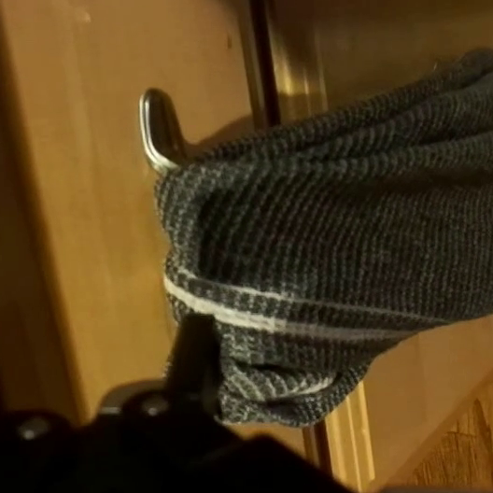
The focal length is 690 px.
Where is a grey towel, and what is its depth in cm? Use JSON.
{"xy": [407, 212], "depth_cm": 26.4}
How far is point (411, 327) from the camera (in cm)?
26.8
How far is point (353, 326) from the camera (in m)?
0.246
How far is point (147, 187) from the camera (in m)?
0.228
